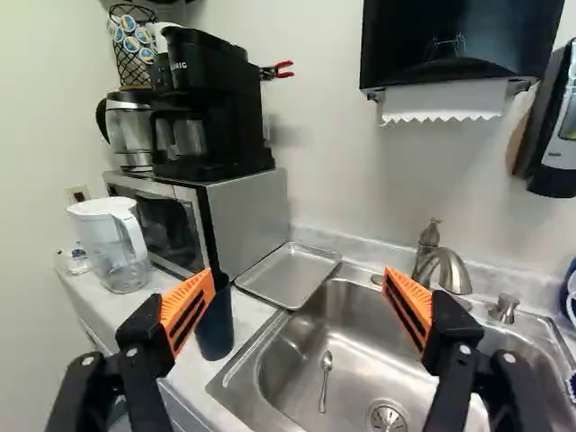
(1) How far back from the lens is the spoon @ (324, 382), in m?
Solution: The spoon @ (324, 382) sits about 0.575 m away.
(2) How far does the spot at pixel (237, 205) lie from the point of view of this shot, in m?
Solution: Approximately 0.610 m.
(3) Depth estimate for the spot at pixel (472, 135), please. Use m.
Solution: Approximately 0.511 m.
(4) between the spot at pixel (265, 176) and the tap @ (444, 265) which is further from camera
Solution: The spot at pixel (265, 176), it's more distant.
